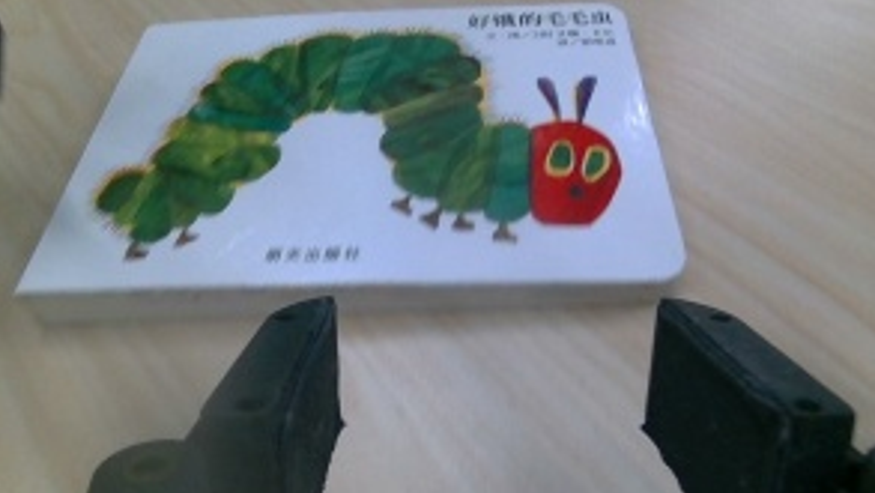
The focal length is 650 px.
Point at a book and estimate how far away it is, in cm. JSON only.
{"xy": [359, 159], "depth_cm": 19.2}
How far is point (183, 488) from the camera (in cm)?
6.2
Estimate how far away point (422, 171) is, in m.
0.19
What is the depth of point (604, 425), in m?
0.15
